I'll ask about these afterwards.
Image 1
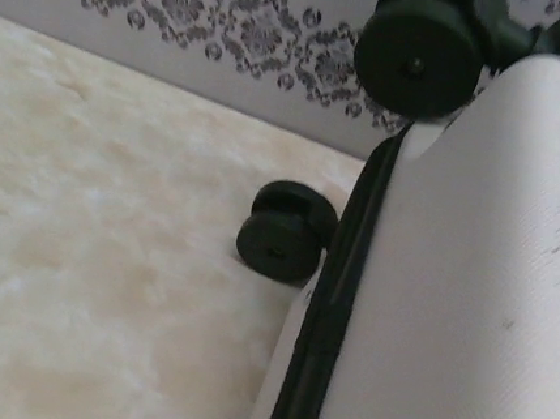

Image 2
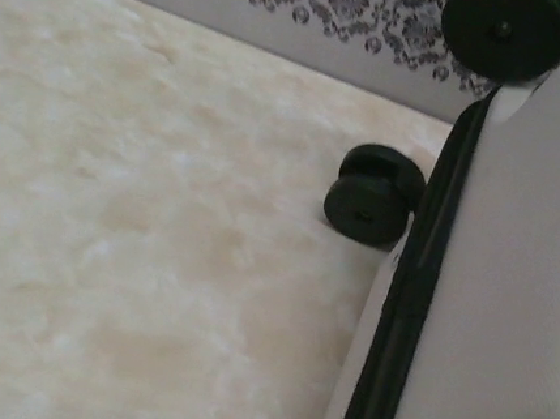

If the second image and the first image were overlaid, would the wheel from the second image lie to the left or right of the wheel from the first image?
right

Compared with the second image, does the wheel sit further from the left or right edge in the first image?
right

